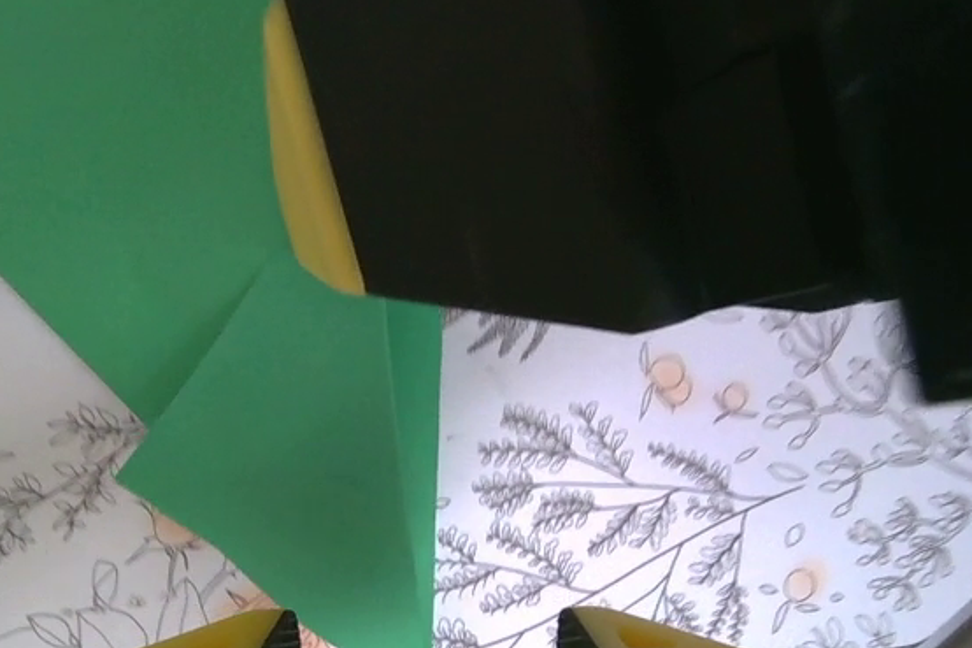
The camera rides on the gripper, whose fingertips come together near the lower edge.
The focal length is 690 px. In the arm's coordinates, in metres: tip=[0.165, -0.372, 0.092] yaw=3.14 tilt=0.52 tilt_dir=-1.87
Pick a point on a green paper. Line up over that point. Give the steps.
Green paper: at (292, 478)
Going straight down, the gripper lands at: (379, 546)
Gap right in the image: about -0.020 m
Gap up in the image: about 0.016 m
Image right, in the arm's axes = (cos(yaw), sin(yaw)) = (cos(3.14), sin(3.14)) = (-1.000, 0.002)
Image up, in the arm's axes = (-sin(yaw), cos(yaw)) = (-0.002, -1.000)
Move = gap right * image right + gap up * image up = -0.020 * (-1.000, 0.002) + 0.016 * (-0.002, -1.000) = (0.020, -0.016) m
Target = tip + move = (0.165, -0.372) + (0.020, -0.016) = (0.185, -0.388) m
Length of the move = sqrt(0.020^2 + (-0.016)^2) = 0.026 m
Lined up already (within 0.02 m)? 0.026 >= 0.02, so no
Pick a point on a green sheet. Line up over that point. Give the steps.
Green sheet: at (72, 109)
Going straight down, the gripper lands at: (379, 546)
Gap right in the image: about -0.070 m
Gap up in the image: about 0.103 m
Image right, in the arm's axes = (cos(yaw), sin(yaw)) = (cos(3.14), sin(3.14)) = (-1.000, 0.002)
Image up, in the arm's axes = (-sin(yaw), cos(yaw)) = (-0.002, -1.000)
Move = gap right * image right + gap up * image up = -0.070 * (-1.000, 0.002) + 0.103 * (-0.002, -1.000) = (0.070, -0.103) m
Target = tip + move = (0.165, -0.372) + (0.070, -0.103) = (0.235, -0.475) m
Length of the move = sqrt(0.070^2 + (-0.103)^2) = 0.125 m
Lined up already (within 0.02 m)? 0.125 >= 0.02, so no
